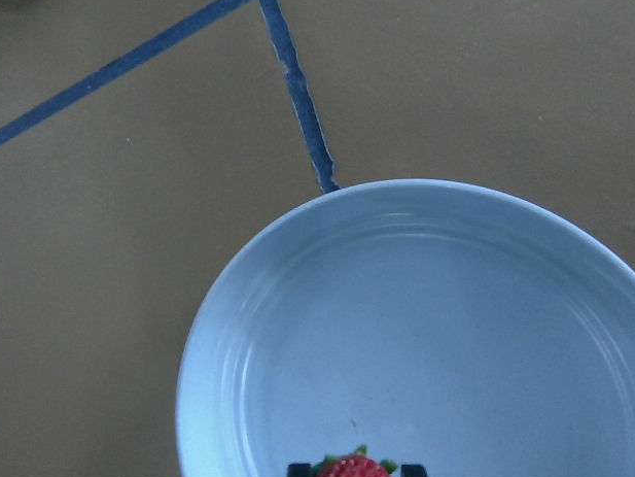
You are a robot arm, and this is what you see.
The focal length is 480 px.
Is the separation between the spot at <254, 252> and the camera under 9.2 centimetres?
no
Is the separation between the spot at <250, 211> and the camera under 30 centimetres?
yes
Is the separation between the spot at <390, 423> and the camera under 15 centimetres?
no
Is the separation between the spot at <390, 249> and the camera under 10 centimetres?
no
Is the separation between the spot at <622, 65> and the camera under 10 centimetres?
no
